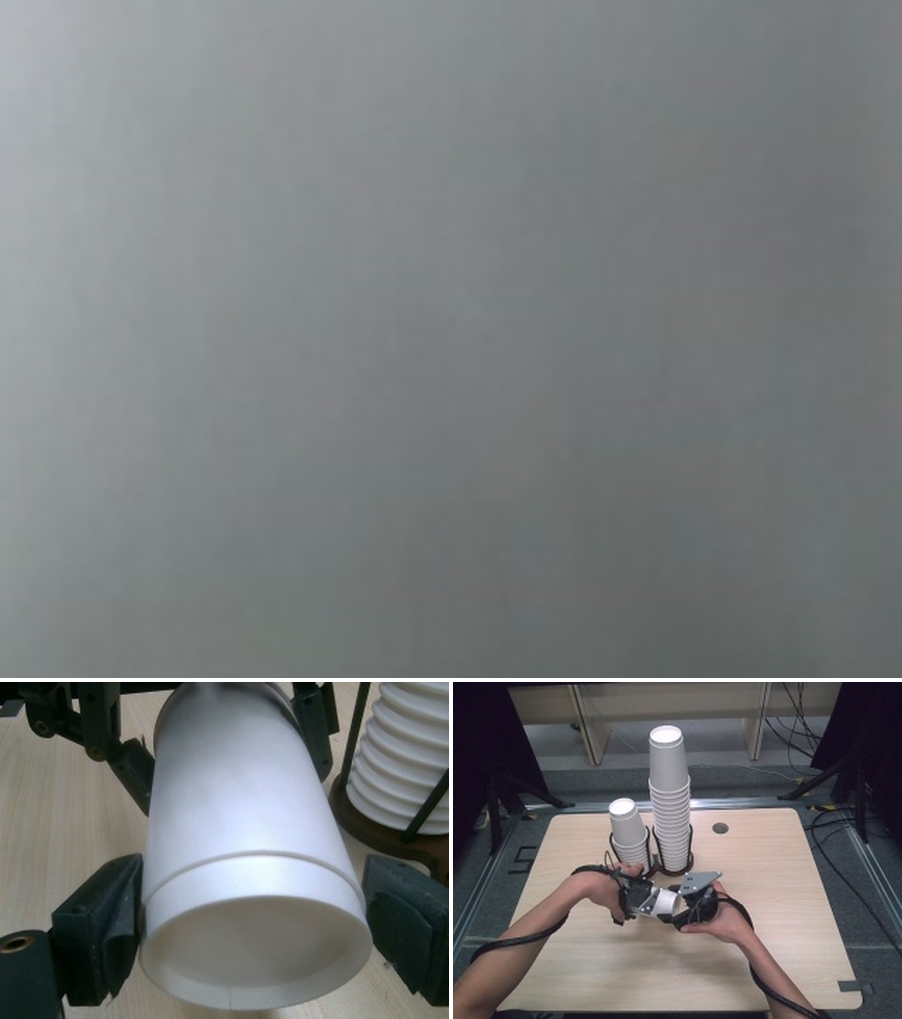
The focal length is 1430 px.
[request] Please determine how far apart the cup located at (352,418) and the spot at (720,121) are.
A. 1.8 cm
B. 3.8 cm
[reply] A
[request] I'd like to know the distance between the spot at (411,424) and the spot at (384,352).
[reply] 0.3 cm.
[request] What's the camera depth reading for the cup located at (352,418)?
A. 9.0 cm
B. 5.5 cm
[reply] B
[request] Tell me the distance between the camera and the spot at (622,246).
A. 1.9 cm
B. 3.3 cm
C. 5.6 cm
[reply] C
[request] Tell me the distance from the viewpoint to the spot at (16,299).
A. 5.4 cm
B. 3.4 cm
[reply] A
